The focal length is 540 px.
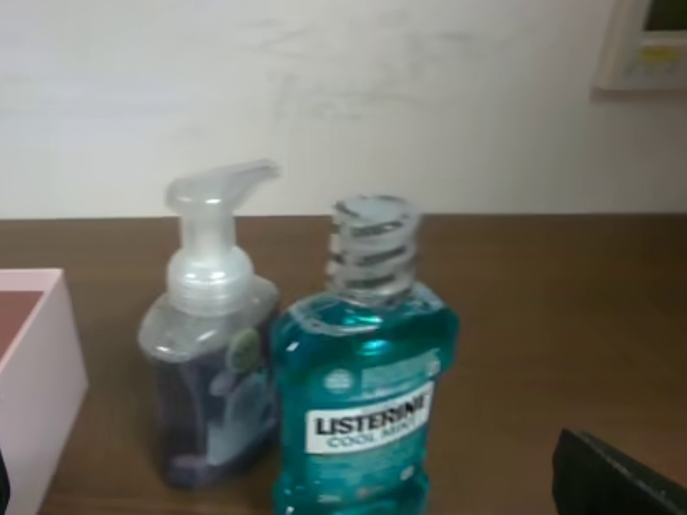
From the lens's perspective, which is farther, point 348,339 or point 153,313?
point 153,313

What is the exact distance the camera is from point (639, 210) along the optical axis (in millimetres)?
682

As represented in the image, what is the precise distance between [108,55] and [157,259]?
21.5cm

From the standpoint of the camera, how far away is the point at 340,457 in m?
0.228

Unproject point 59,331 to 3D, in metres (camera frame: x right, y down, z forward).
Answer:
(-0.166, 0.043, 0.294)

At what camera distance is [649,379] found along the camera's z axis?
403 millimetres

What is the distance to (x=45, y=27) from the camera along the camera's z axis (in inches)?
19.72

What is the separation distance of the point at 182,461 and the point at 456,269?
1.091 feet

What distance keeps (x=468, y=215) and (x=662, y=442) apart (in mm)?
348

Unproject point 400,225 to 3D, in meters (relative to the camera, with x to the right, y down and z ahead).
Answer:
(0.019, -0.011, 0.191)

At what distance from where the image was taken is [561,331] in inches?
17.66

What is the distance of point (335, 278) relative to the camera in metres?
0.203

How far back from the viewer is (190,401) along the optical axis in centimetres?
25.3

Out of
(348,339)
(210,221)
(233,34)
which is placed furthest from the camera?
(233,34)

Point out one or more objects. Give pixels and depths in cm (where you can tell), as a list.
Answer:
- teal mouthwash bottle (361, 384): 21.0 cm
- clear pump soap bottle (208, 353)

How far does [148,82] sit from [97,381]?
32.7 cm

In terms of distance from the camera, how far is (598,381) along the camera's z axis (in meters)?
0.397

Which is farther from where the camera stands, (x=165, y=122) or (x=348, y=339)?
(x=165, y=122)
